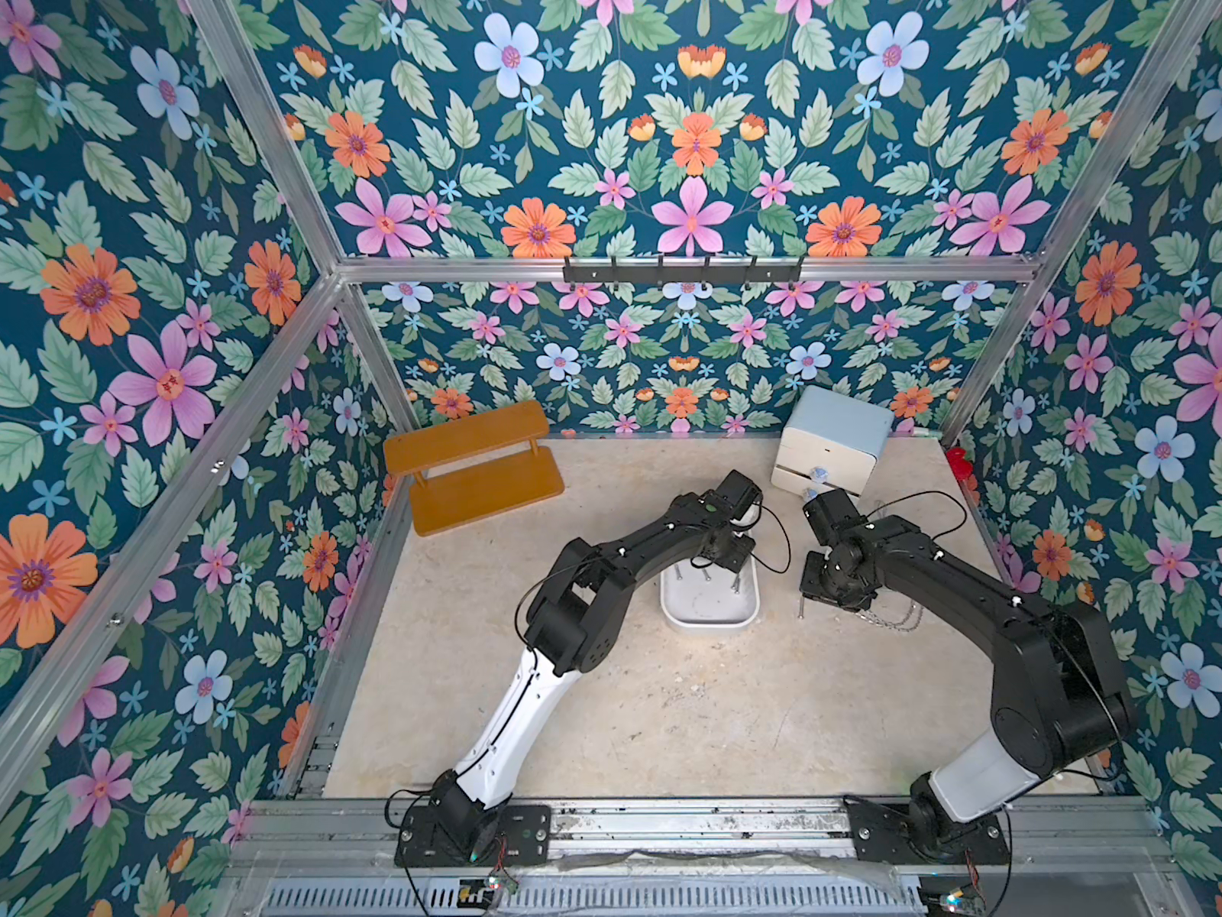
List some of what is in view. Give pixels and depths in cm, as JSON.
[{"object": "aluminium front rail", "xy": [1094, 856], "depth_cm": 73.9}]
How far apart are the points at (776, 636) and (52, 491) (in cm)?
91.1
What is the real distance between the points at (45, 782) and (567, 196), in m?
0.91
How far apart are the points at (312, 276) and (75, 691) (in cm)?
67.2
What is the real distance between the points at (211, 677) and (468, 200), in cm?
76.6
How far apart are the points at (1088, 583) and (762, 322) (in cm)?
68.9
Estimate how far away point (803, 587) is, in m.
0.83
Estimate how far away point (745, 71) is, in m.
0.74
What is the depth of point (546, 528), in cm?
109.1
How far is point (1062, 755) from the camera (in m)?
0.45
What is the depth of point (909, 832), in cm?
73.6
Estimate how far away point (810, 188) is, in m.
0.86
